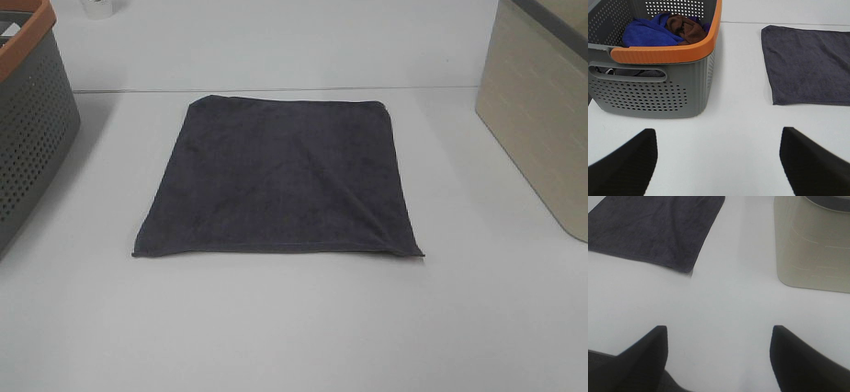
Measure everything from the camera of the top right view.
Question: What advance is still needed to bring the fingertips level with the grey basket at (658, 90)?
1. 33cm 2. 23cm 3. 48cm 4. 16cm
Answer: 2

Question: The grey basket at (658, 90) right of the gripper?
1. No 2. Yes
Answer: 1

